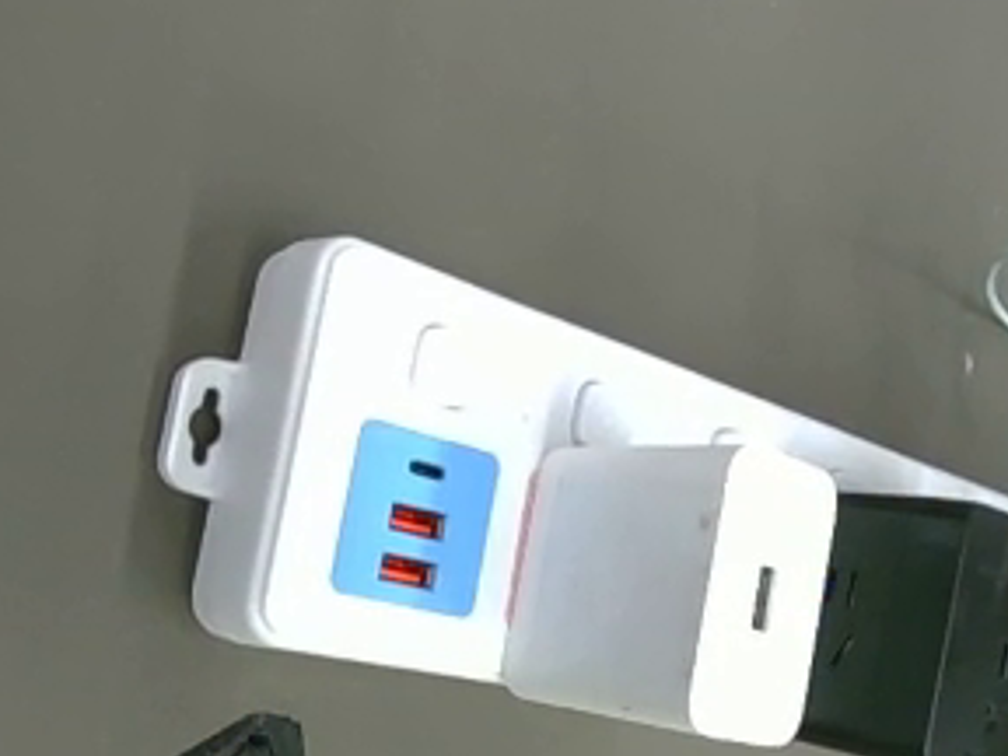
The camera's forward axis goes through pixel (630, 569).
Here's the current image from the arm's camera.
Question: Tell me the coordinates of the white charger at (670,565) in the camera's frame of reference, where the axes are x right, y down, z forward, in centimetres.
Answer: 0.7, -0.1, 25.3

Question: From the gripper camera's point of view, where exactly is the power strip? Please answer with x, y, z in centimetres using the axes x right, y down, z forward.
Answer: -4.8, -2.5, 26.1

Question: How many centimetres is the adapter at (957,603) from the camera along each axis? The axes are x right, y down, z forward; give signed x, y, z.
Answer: 6.9, 0.7, 29.0

